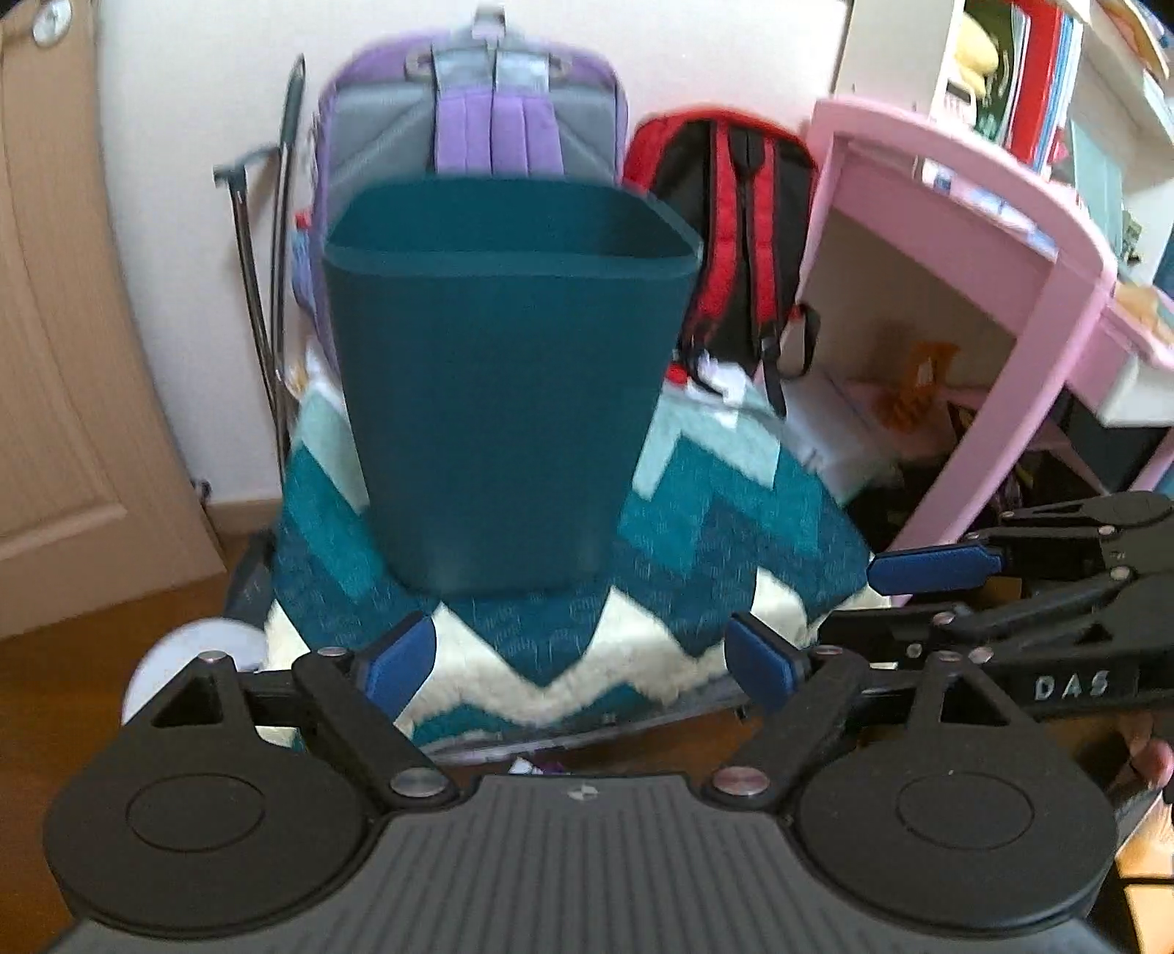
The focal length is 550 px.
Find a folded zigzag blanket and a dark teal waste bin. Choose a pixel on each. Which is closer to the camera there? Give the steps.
Folded zigzag blanket: pixel (705, 536), depth ≈ 53.6 cm
Dark teal waste bin: pixel (507, 382), depth ≈ 29.5 cm
Compare the depths: 29.5 < 53.6
Answer: dark teal waste bin
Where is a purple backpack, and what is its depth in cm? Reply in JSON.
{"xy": [485, 125], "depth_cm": 41.2}
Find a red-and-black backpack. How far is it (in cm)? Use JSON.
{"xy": [727, 221], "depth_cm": 62.5}
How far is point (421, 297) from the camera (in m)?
0.247
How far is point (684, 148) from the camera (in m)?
0.575
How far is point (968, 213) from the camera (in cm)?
43.8
